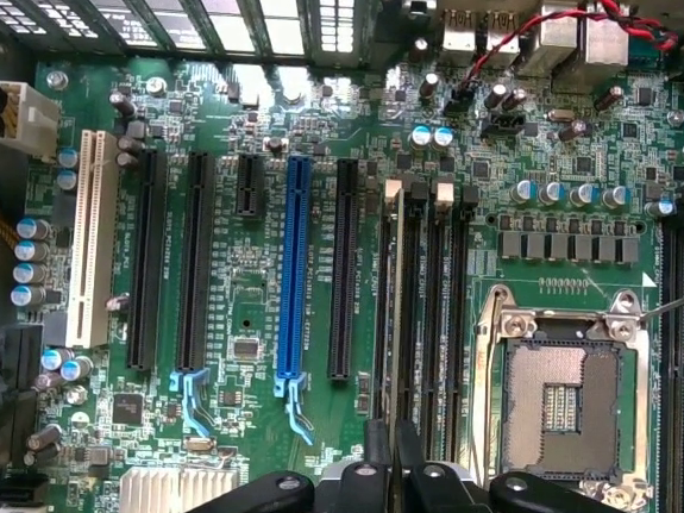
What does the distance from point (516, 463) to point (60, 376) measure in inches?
7.59

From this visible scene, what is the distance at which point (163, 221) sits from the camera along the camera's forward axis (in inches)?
7.88

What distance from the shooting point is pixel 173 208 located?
20.2 cm

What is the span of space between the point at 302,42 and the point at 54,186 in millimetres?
121

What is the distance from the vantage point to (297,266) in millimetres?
192

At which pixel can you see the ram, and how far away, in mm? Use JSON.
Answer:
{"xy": [394, 291], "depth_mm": 184}

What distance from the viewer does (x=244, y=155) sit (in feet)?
0.641

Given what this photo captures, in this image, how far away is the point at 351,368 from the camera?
19.9cm

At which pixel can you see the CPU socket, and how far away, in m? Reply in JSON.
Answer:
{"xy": [563, 400], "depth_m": 0.198}

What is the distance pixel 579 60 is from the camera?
18.2 centimetres

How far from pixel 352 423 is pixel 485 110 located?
14.8 cm

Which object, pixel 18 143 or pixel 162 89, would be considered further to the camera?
pixel 162 89

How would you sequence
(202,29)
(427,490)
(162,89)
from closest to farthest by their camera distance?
1. (427,490)
2. (202,29)
3. (162,89)

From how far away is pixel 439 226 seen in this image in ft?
0.654

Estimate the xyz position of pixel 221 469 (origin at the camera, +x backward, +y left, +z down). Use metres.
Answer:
(-0.195, 0.050, 0.089)

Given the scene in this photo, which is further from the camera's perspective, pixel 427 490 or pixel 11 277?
pixel 11 277

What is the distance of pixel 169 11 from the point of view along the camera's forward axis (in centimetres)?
17.3

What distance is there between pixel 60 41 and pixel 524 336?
0.230 meters

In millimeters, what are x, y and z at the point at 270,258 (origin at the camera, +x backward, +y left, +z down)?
(-201, 30, 1)
